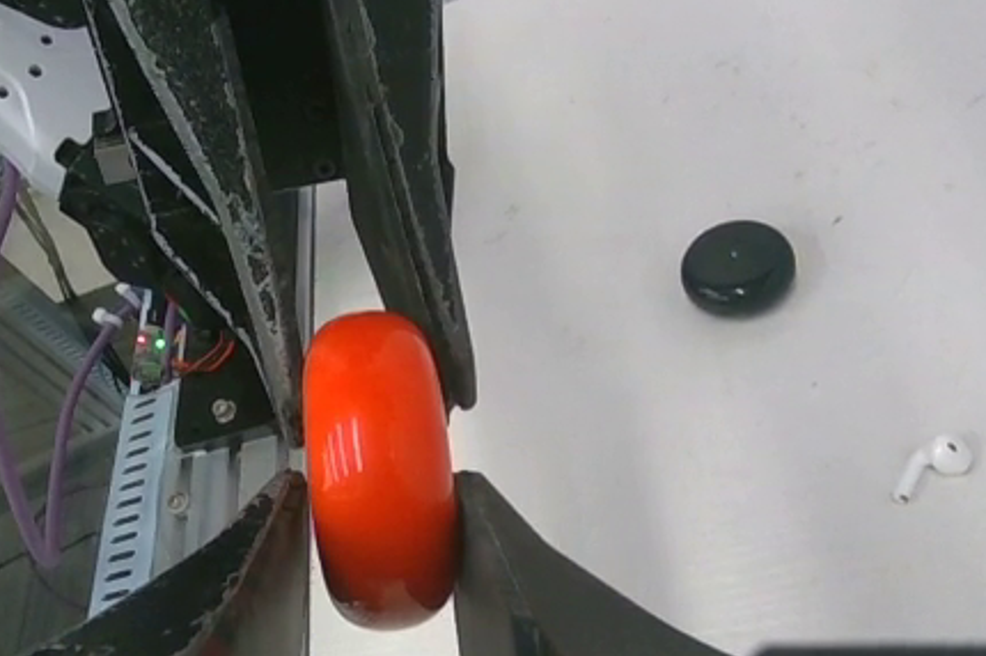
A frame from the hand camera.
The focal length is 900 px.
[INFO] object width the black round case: 47 millimeters.
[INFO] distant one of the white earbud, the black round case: The black round case.
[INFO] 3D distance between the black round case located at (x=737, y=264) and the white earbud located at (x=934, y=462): 117 millimeters.
